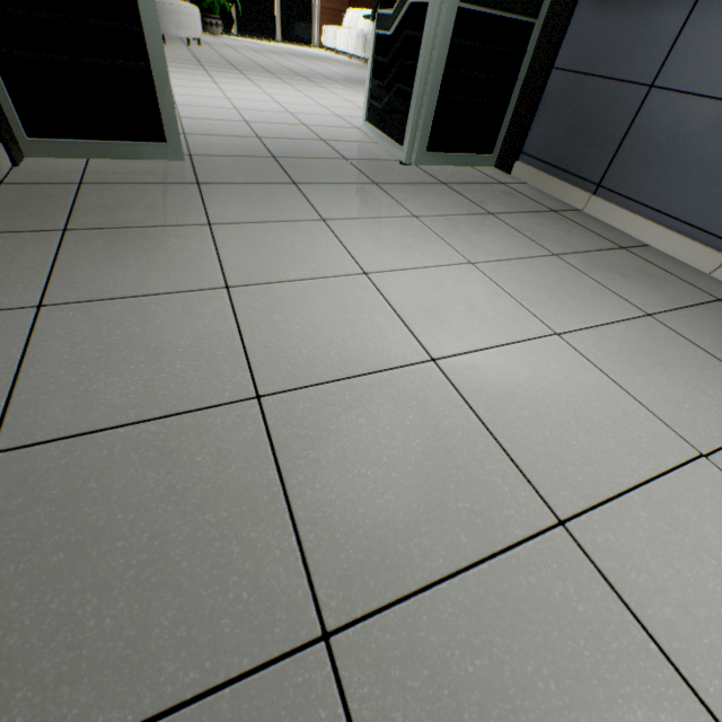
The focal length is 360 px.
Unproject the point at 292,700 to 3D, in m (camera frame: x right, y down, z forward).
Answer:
(-0.09, 0.46, 0.49)

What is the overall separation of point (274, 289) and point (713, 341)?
1600 mm

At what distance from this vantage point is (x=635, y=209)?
2053 millimetres

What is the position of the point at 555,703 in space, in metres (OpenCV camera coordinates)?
(0.28, 0.50, 0.52)

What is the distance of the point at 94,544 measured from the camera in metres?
0.60

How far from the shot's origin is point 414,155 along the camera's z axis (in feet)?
8.54

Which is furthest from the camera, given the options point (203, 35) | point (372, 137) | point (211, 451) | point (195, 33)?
point (203, 35)

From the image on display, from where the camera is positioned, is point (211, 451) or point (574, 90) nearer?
point (211, 451)

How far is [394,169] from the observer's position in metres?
2.48

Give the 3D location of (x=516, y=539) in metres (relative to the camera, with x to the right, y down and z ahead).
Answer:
(0.30, 0.34, 0.69)

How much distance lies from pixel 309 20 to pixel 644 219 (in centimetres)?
1480

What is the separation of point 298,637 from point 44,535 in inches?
17.8

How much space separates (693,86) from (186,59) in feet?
21.9

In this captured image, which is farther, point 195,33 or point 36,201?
point 195,33

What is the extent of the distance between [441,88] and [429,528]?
2735 mm

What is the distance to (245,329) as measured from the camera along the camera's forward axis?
1.04 m

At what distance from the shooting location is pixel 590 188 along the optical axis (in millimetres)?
2260

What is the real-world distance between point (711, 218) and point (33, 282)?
2817 millimetres

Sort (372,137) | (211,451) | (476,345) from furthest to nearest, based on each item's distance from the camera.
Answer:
(372,137) → (476,345) → (211,451)

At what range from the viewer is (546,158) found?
2.49 meters

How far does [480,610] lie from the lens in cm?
60

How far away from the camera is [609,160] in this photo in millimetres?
2131

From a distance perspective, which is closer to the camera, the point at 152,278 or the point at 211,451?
the point at 211,451
